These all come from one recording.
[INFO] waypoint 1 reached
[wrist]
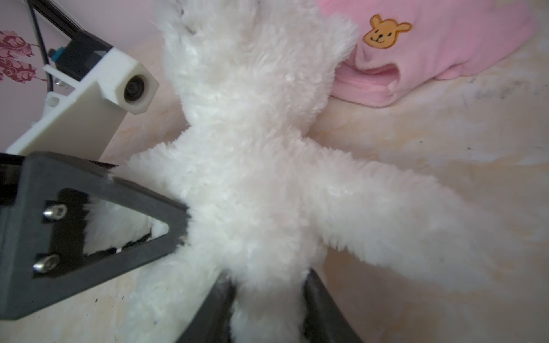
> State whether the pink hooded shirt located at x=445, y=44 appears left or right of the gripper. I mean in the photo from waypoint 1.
Right
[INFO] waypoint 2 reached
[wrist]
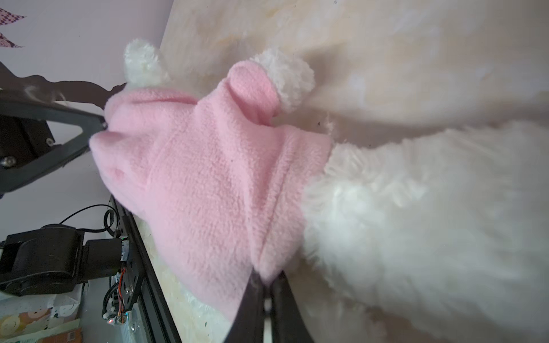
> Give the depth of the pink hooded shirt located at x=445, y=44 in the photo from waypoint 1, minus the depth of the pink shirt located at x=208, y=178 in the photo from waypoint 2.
5.9 centimeters
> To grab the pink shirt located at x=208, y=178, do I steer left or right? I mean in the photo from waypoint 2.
Left
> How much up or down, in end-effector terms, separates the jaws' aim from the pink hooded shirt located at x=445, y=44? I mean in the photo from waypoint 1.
Up 9.8 centimeters
